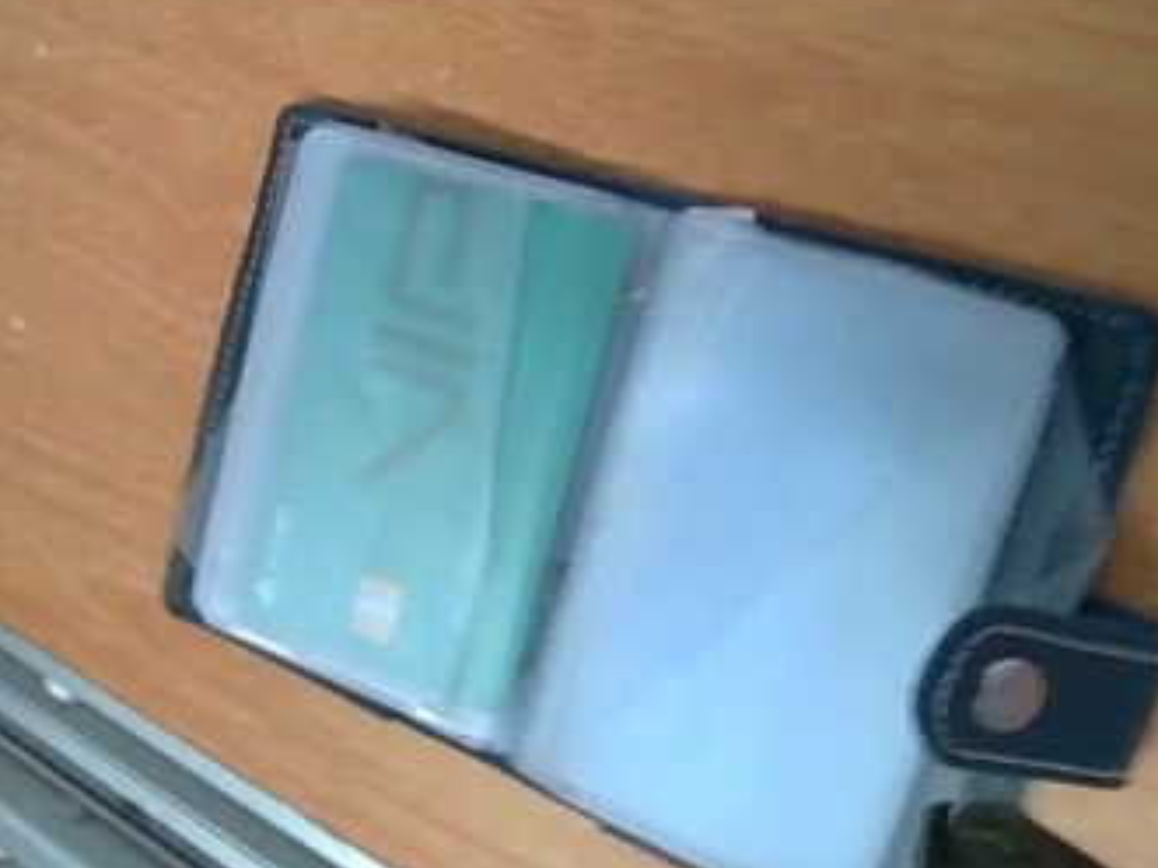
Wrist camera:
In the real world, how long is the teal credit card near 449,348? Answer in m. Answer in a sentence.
Judging from the image, the teal credit card near 449,348 is about 0.09 meters long.

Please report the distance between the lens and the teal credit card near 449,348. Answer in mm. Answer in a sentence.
Seen from the camera, the teal credit card near 449,348 lies at a depth of 234 millimeters.

